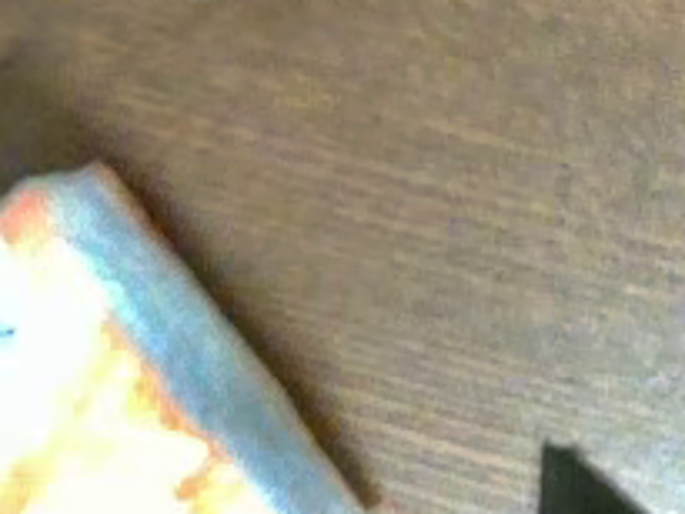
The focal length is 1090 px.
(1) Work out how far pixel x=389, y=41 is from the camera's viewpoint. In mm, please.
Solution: About 160 millimeters.
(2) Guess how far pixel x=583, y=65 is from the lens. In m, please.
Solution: About 0.157 meters.
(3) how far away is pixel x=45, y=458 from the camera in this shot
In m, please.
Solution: About 0.148 meters.
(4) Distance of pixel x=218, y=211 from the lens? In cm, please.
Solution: About 16.9 centimeters.
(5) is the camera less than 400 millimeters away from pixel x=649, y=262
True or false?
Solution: True.
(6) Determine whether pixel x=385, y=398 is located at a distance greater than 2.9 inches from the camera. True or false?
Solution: True.
